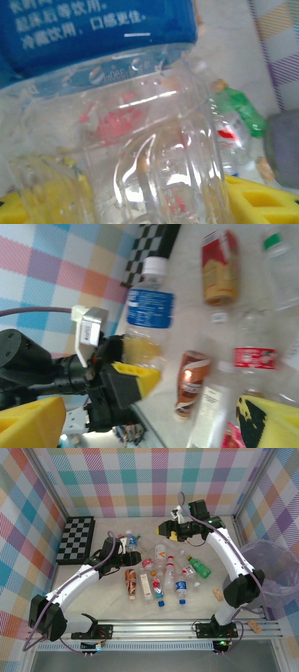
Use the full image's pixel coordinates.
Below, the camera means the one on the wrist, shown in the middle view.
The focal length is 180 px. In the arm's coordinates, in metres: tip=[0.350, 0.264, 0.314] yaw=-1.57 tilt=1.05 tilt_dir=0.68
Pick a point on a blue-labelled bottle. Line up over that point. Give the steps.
Blue-labelled bottle: pixel (150, 308)
Spot straight below the gripper: (292, 392)
Offset right in the picture ≈ -0.079 m
Offset up in the picture ≈ 0.103 m
Picture right, in the arm's axes = (cos(yaw), sin(yaw)) = (cos(-1.57), sin(-1.57)) = (0.001, -1.000)
Picture up, in the arm's axes = (-sin(yaw), cos(yaw)) = (1.000, 0.001)
Move = offset right × picture right + offset up × picture up = -0.079 × (0.001, -1.000) + 0.103 × (1.000, 0.001) = (0.103, 0.079) m
Target = tip + move = (0.350, 0.264) + (0.103, 0.079) = (0.453, 0.343) m
Distance to move = √(0.103² + 0.079²) = 0.130 m
Lined up already (within 0.02 m)? 0.130 ≥ 0.02, so no
